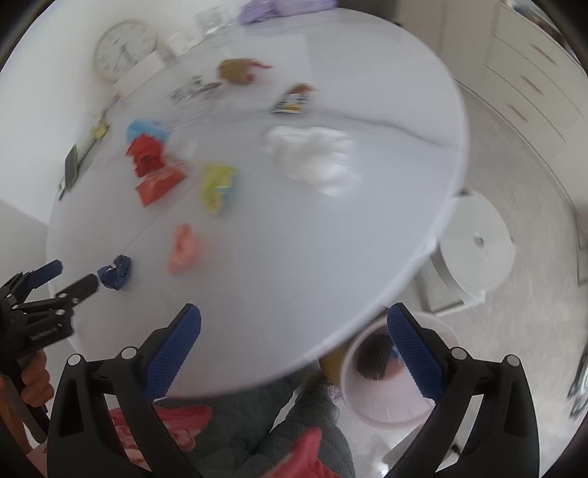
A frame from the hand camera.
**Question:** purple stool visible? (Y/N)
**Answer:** N

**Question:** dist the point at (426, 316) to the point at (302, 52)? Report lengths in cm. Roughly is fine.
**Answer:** 56

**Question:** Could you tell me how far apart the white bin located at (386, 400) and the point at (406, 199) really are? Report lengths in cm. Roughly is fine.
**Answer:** 46

